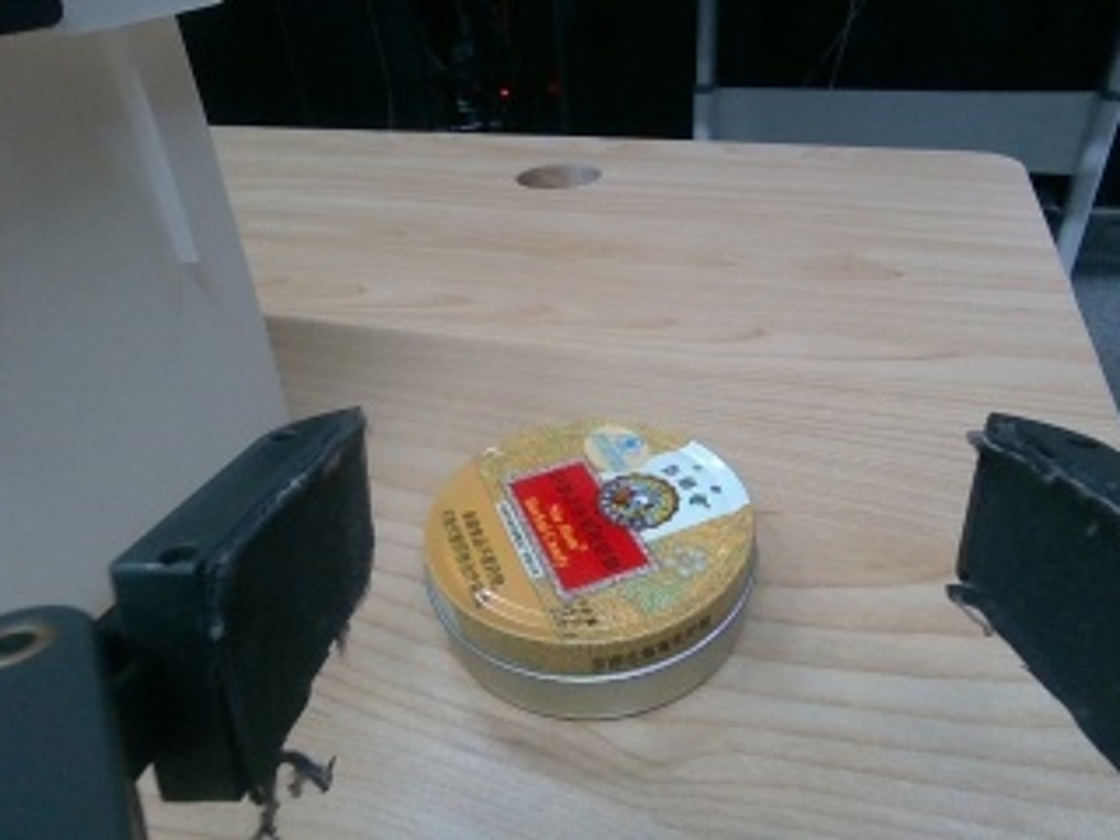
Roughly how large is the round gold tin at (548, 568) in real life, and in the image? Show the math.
Real size ~ 6.6 cm
Edges: (428, 568), (754, 568)
Size in the image = 754 - 428 = 326 px
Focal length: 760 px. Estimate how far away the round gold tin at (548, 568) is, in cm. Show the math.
Depth = focal length * real size / size in the image = 760 * 6.6 / 326 = 15.4 cm
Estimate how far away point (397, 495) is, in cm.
21.1
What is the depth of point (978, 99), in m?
1.322
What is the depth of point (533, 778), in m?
0.141
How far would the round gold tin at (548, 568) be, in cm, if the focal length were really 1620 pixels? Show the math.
Depth = focal length * real size / size in the image = 1620 * 6.6 / 326 = 32.8 cm
